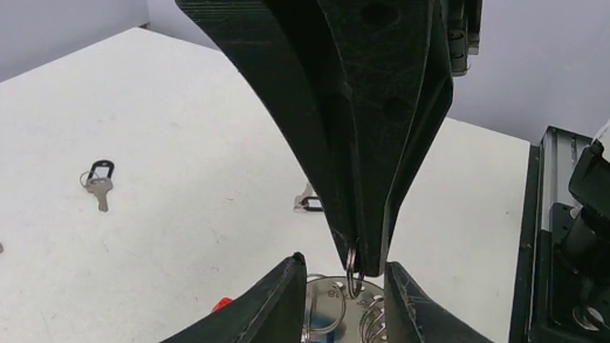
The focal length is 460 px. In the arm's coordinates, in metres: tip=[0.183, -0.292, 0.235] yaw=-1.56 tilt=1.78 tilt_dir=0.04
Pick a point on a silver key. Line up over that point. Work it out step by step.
Silver key: pixel (97, 186)
Spot straight below the gripper: (341, 268)
Error right in the image ≈ -0.243 m
Error up in the image ≈ 0.286 m
Image right, in the arm's axes = (cos(yaw), sin(yaw)) = (cos(-1.56), sin(-1.56)) = (0.011, -1.000)
Image up, in the arm's axes = (-sin(yaw), cos(yaw)) = (1.000, 0.011)
Move = error right · image right + error up · image up = -0.243 · (0.011, -1.000) + 0.286 · (1.000, 0.011) = (0.283, 0.246) m
New position = tip + move = (0.183, -0.292) + (0.283, 0.246) = (0.466, -0.046) m
Length of the move = √(0.283² + 0.246²) = 0.375 m
Lined up before moving (within 0.02 m)? 0.375 ≥ 0.02, so no
